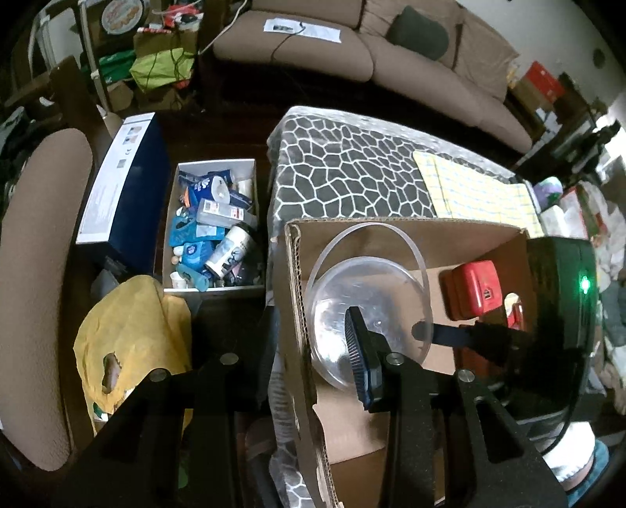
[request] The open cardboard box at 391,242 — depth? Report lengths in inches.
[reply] It's roughly 8.4 in from the lens.
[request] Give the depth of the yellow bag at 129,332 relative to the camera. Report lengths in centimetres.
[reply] Roughly 31.9 cm.
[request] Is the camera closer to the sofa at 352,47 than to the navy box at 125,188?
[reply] No.
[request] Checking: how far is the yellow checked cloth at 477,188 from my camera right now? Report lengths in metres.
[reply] About 0.471 m from the camera.
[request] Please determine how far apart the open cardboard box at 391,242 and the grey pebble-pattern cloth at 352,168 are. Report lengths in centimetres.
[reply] I'd say 21.8 cm.
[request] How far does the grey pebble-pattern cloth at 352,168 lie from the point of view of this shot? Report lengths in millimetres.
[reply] Roughly 387 mm from the viewpoint.
